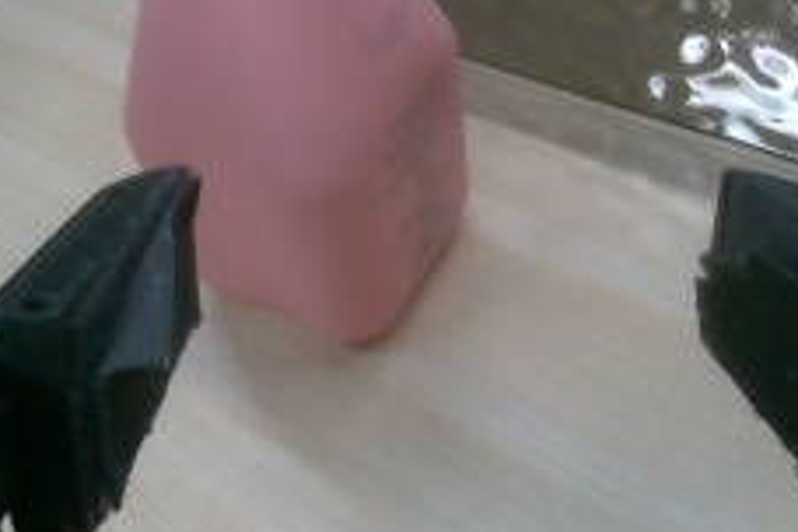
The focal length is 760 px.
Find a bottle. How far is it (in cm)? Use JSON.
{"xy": [295, 96], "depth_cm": 15.2}
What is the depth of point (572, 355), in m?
0.195
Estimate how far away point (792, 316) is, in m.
0.081
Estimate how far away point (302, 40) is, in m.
0.150
